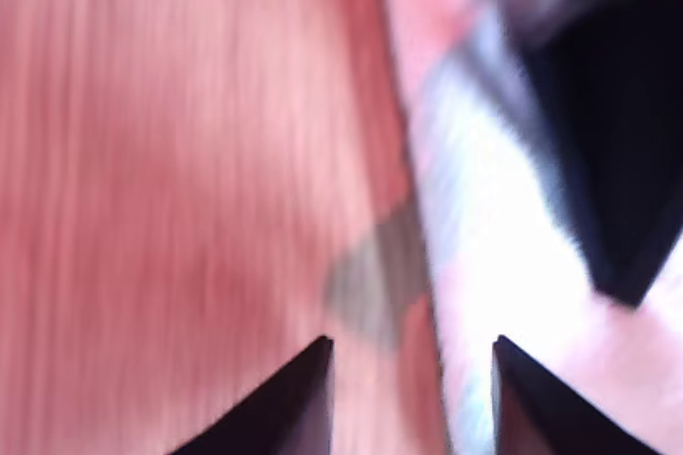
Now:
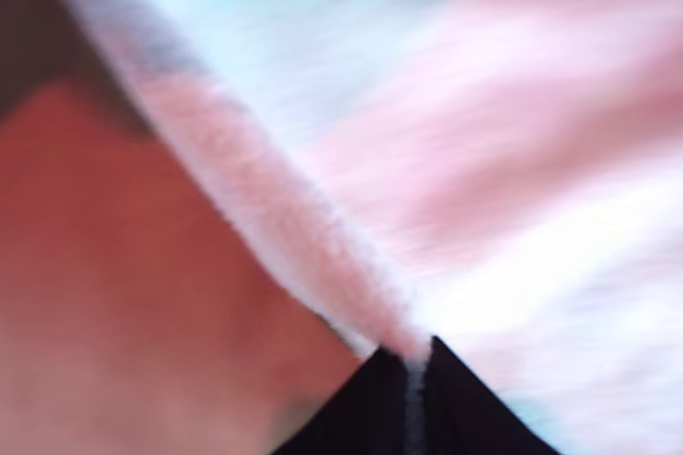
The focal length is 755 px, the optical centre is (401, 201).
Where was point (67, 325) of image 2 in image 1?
[151, 173]
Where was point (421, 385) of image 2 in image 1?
on the gripper
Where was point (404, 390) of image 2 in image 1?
on the gripper
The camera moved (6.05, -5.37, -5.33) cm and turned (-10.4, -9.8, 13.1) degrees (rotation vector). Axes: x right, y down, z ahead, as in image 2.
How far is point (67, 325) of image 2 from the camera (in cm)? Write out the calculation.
Match in image 1: (151, 173)
Lens distortion: small
Without the rotation = (151, 173) rotated by (10.4, 9.8, -13.1) degrees = (269, 80)
Disparity in y = 80 - 325 = -245 px
Pixels from centre = 80 - 201 = -121 px
Depth = (focal length * move down - pixels from centre * move ahead) / disparity = (755 * (-5.37) - (-121) * (-5.33)) / (-245) = (-4054.35 - 644.93) / (-245) = -4699.28 / (-245) = 19.2 cm
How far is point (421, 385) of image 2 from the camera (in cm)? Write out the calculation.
Match in image 1: it moves with the camera, so can't triangulate
Depth: about 11.5 cm
